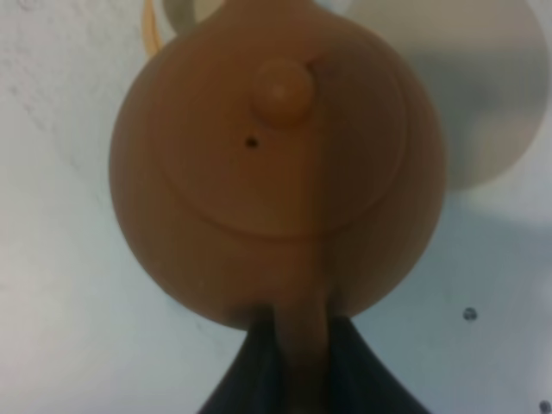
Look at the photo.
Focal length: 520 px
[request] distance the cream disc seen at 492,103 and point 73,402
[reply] Approx. 0.236 metres.
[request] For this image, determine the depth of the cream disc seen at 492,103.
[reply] Approx. 0.257 metres.
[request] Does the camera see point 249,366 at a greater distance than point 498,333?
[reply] No.
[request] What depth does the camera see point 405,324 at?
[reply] Approx. 0.253 metres.
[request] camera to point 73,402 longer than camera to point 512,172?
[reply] No.
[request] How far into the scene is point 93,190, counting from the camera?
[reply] Approx. 0.228 metres.
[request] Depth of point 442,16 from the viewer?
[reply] Approx. 0.251 metres.
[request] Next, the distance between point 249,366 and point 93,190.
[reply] Approx. 0.157 metres.
